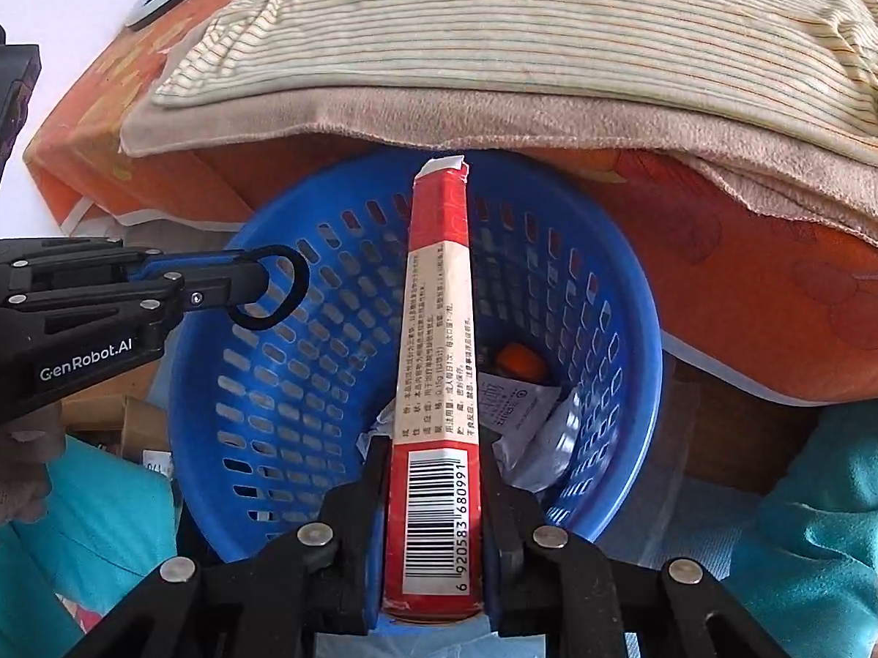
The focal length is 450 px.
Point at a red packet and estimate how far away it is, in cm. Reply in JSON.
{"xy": [434, 485], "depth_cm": 9.0}
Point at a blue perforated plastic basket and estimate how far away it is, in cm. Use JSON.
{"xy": [272, 412], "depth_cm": 30.0}
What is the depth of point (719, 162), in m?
0.13
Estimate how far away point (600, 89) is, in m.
0.15
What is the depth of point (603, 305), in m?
0.21
